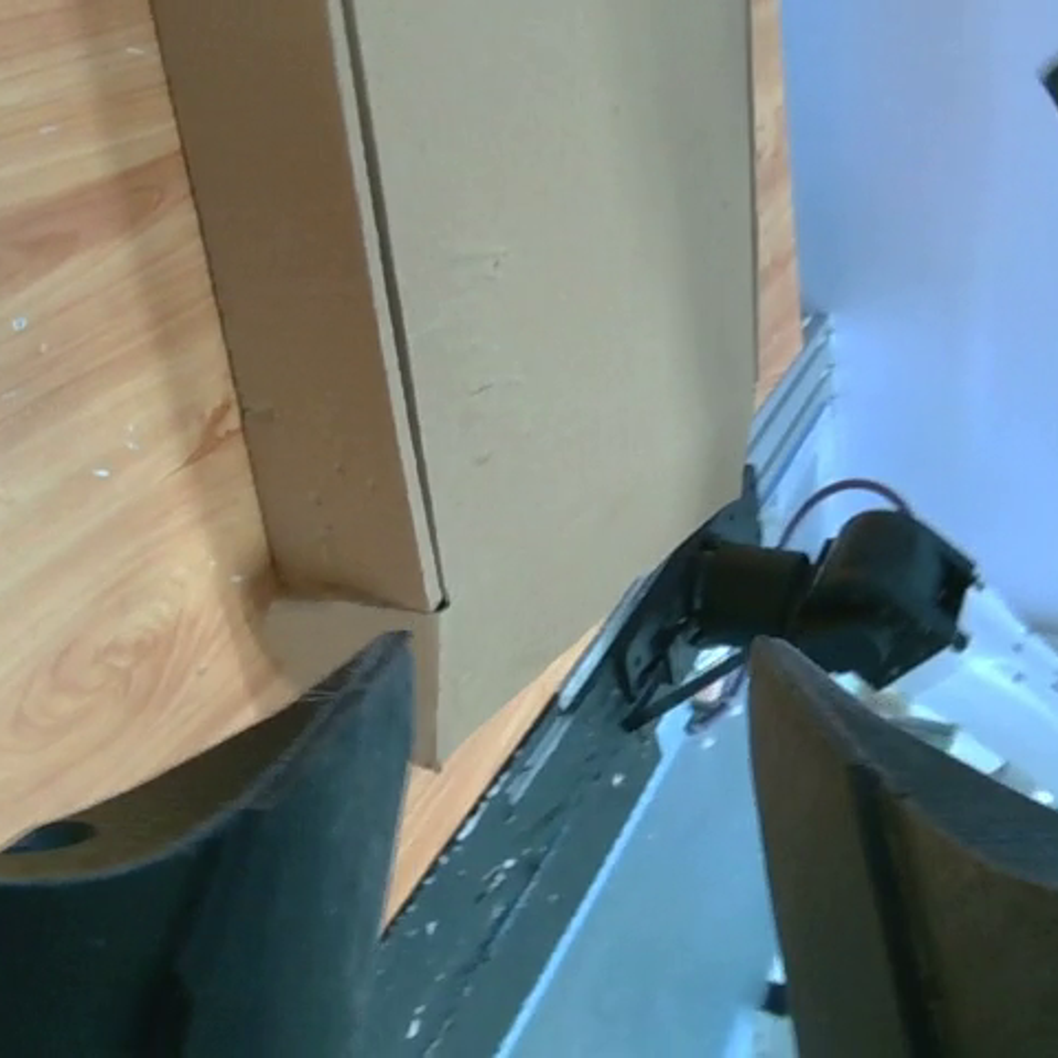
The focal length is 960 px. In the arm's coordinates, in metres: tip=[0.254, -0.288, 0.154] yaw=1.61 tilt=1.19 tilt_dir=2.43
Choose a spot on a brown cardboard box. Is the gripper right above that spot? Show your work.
Brown cardboard box: pixel (470, 159)
Spot straight below the gripper: (29, 557)
Error right in the image: about 0.087 m
Error up in the image: about 0.102 m
Image right, in the arm's axes = (cos(yaw), sin(yaw)) = (cos(1.61), sin(1.61)) = (-0.039, 0.999)
Image up, in the arm's axes = (-sin(yaw), cos(yaw)) = (-0.999, -0.039)
Move = error right * image right + error up * image up = 0.087 * (-0.039, 0.999) + 0.102 * (-0.999, -0.039) = (-0.105, 0.083) m
Goal = tip + move = (0.254, -0.288) + (-0.105, 0.083) = (0.149, -0.205) m
Length of the move = sqrt((-0.105)^2 + 0.083^2) = 0.134 m
Lined up (within 0.02 m)? 0.134 >= 0.02, so no
